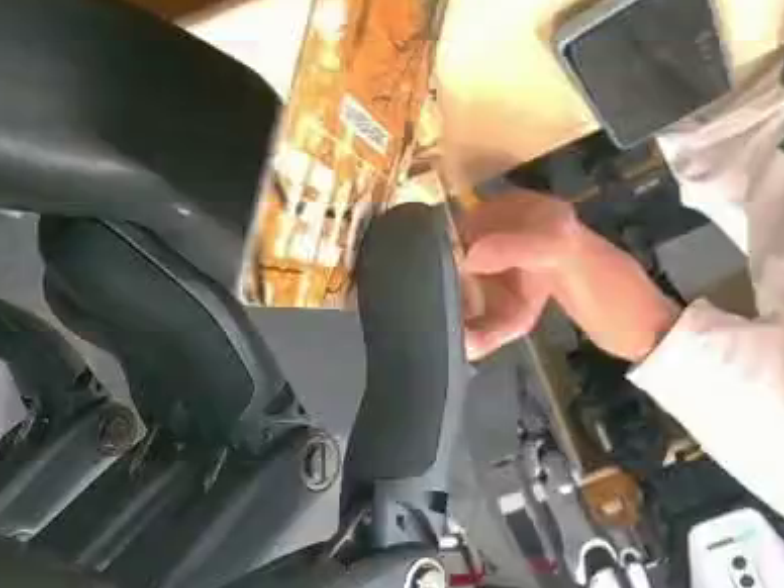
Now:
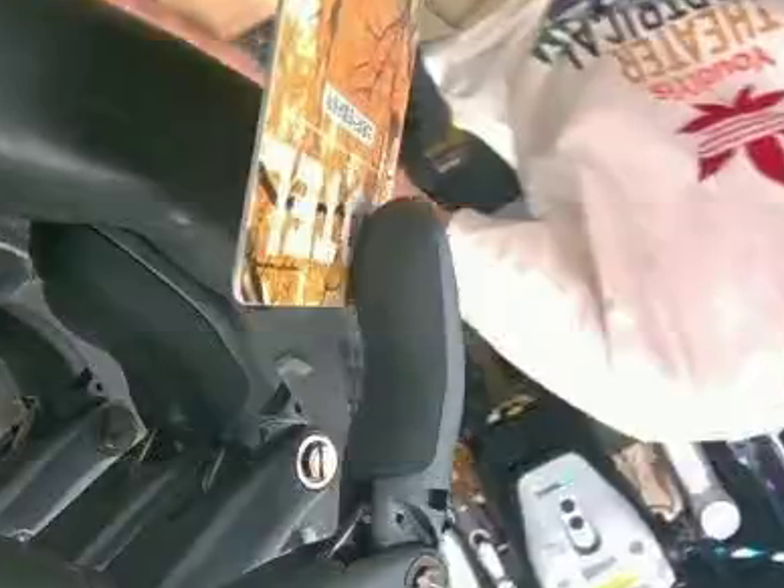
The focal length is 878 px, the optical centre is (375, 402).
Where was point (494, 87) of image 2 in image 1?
[733, 176]
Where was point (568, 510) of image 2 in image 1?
[740, 567]
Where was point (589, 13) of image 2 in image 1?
out of view
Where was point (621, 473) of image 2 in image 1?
out of view
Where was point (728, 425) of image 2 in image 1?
out of view
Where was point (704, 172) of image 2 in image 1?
out of view
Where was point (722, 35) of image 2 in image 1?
out of view
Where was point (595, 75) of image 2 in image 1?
out of view
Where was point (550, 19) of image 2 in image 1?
out of view
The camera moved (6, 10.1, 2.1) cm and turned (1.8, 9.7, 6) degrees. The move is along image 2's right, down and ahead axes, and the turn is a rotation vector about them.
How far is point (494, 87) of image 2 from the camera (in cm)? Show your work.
Same point in image 1: (733, 176)
Lens distortion: small
Without the rotation = (733, 176) rotated by (-1.8, -9.7, -6) degrees = (545, 189)
Shift in y = 189 - 87 = 102 px
Pixels from centre = 189 - 402 = -213 px
Depth = (focal length * move down - pixels from centre * move ahead) / shift = (878 * 10.1 - (-213) * 2.1) / 102 = (8867.8 - (-447.3)) / 102 = 9315.1 / 102 = 91.3 cm
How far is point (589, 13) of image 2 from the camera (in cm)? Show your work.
Same point in image 1: out of view, so can't triangulate
Depth by eye ≈ 85.8 cm
